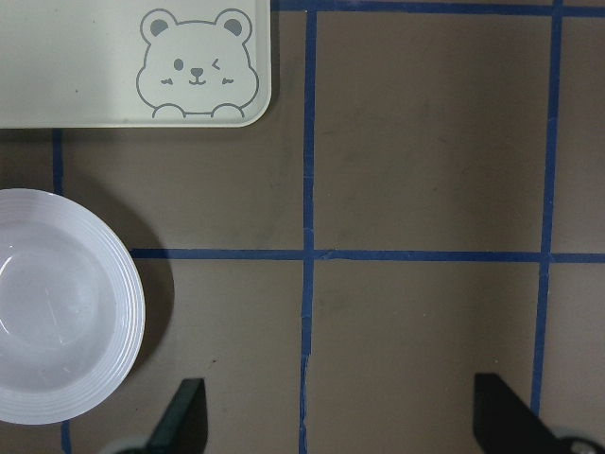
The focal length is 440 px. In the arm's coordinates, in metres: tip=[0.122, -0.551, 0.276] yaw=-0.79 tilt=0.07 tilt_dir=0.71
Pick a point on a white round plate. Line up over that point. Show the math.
White round plate: at (72, 302)
Spot straight below the gripper: (316, 279)
Gap right in the image ≈ -0.238 m
Gap up in the image ≈ -0.017 m
Image right, in the arm's axes = (cos(yaw), sin(yaw)) = (cos(-0.79), sin(-0.79)) = (0.704, -0.710)
Image up, in the arm's axes = (-sin(yaw), cos(yaw)) = (0.710, 0.704)
Move = gap right × image right + gap up × image up = -0.238 × (0.704, -0.710) + (-0.017) × (0.710, 0.704) = (-0.180, 0.157) m
Target = tip + move = (0.122, -0.551) + (-0.180, 0.157) = (-0.058, -0.394) m
Distance to move = √((-0.180)² + 0.157²) = 0.239 m
Lined up to begin with (within 0.02 m)? 0.239 ≥ 0.02, so no
